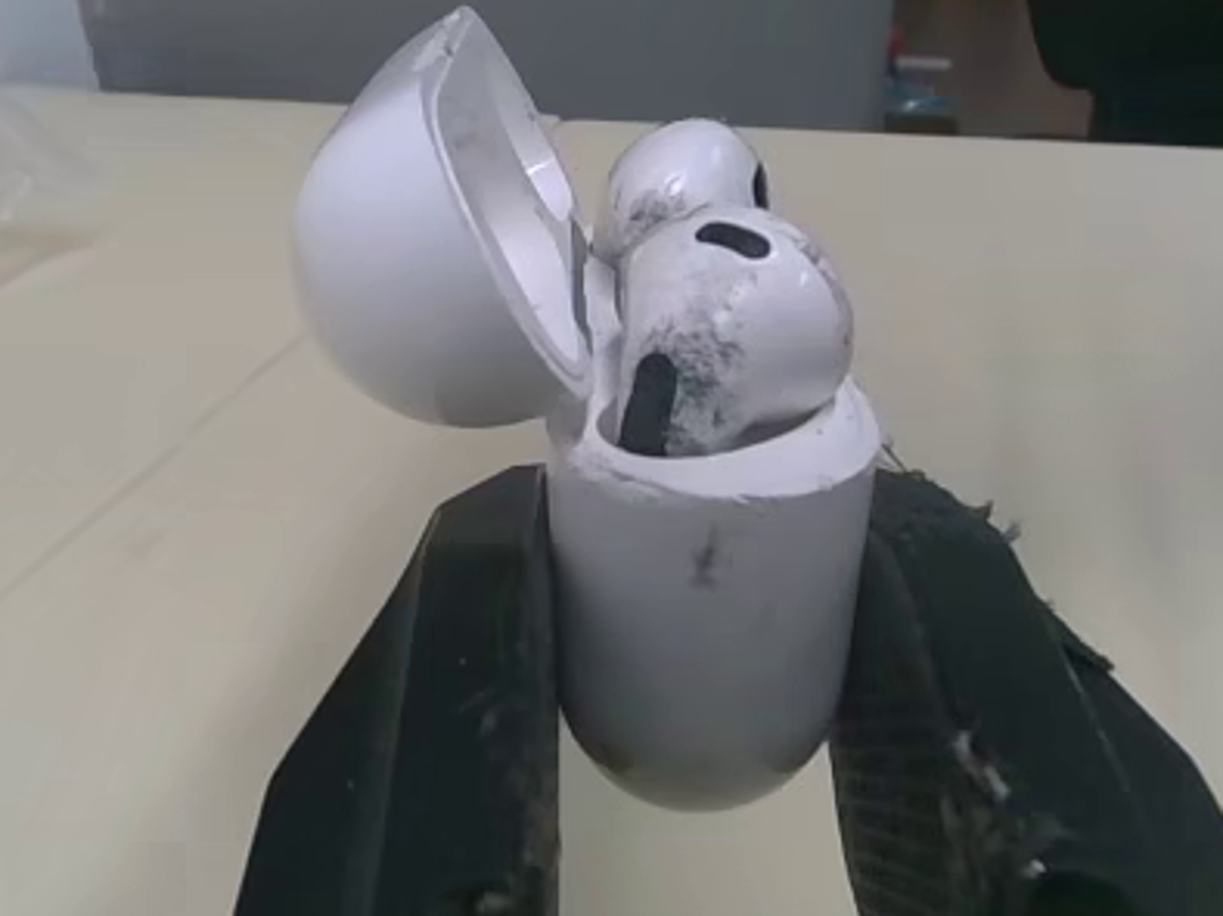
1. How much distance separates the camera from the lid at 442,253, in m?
about 0.07 m
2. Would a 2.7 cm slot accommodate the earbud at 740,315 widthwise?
yes
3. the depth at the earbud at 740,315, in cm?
about 7 cm
